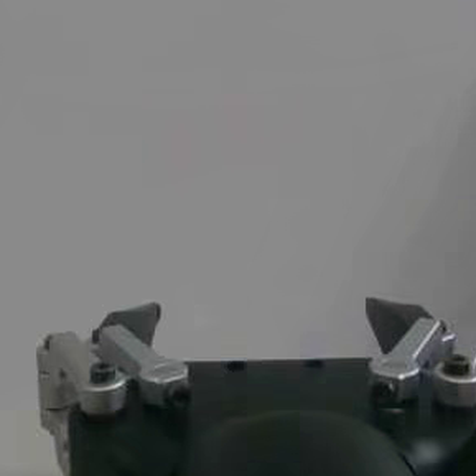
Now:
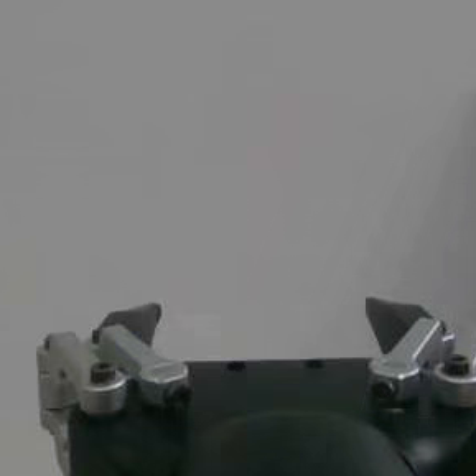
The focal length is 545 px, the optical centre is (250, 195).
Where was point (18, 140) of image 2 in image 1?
[16, 110]
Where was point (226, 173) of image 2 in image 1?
[227, 148]
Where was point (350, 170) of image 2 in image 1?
[356, 147]
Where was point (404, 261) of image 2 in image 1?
[409, 242]
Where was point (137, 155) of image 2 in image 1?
[136, 128]
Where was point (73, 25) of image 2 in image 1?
out of view
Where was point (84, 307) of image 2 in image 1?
[81, 280]
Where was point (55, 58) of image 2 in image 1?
[54, 26]
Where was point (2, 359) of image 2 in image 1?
out of view
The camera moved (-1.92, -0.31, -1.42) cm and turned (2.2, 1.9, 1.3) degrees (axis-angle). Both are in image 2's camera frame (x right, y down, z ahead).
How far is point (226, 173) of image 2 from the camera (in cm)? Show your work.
Same point in image 1: (227, 148)
Lens distortion: small
Corrected for the turn = (227, 148) rotated by (-2.2, -1.9, -1.3) degrees = (208, 170)
Disparity in x = 208 - 226 = -18 px
Pixels from centre = 208 - 250 = -42 px
Depth = (focal length * move right - pixels from centre * move ahead) / disparity = (545 * (-1.92) - (-42) * (-1.42)) / (-18) = (-1046.4 - 59.64) / (-18) = -1106.04 / (-18) = 61.4 cm
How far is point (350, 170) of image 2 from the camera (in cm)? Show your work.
Same point in image 1: (356, 147)
Lens distortion: small
Corrected for the turn = (356, 147) rotated by (-2.2, -1.9, -1.3) degrees = (336, 166)
Disparity in x = 336 - 350 = -14 px
Pixels from centre = 336 - 250 = 86 px
Depth = (focal length * move right - pixels from centre * move ahead) / disparity = (545 * (-1.92) - 86 * (-1.42)) / (-14) = (-1046.4 - (-122.12)) / (-14) = -924.28 / (-14) = 66.0 cm
